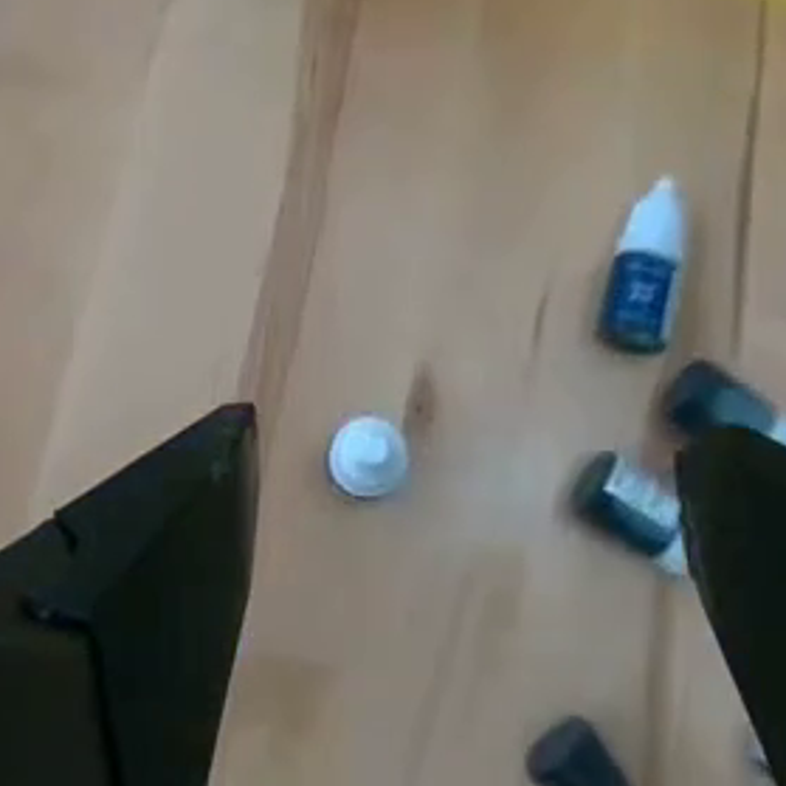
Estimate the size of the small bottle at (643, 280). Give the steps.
Real size ≈ 5.0 cm
Endpoints: (629, 351), (664, 177)
Size in pixels = sqrt((664 - 629)^2 + (351 - 177)^2) = 177 px
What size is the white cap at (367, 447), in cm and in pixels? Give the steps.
Real size ≈ 1.8 cm
Endpoints: (367, 415), (367, 497)
Size in pixels = 497 - 415 = 82 px
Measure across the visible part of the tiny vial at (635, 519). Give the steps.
Real size ≈ 1.7 cm
Endpoints: (622, 542), (659, 481)
Size in pixels = sqrt((659 - 622)^2 + (542 - 481)^2) = 71 px
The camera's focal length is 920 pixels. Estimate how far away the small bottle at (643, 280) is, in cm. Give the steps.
Distance from the camera = focal length * real size / size in pixels = 920 * 5.0 / 177 = 26.0 cm
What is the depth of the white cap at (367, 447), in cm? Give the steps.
Distance from the camera = focal length * real size / size in pixels = 920 * 1.8 / 82 = 20.2 cm
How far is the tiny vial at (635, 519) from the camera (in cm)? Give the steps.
Distance from the camera = focal length * real size / size in pixels = 920 * 1.7 / 71 = 22.0 cm
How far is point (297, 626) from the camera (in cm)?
22.4
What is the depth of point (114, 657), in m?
0.061
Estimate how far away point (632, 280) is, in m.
0.237
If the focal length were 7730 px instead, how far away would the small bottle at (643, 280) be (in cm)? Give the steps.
Distance from the camera = focal length * real size / size in pixels = 7730 * 5.0 / 177 = 218.4 cm
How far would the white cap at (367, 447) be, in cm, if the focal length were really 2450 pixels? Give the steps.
Distance from the camera = focal length * real size / size in pixels = 2450 * 1.8 / 82 = 53.8 cm
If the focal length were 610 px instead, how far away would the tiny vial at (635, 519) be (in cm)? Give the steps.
Distance from the camera = focal length * real size / size in pixels = 610 * 1.7 / 71 = 14.6 cm
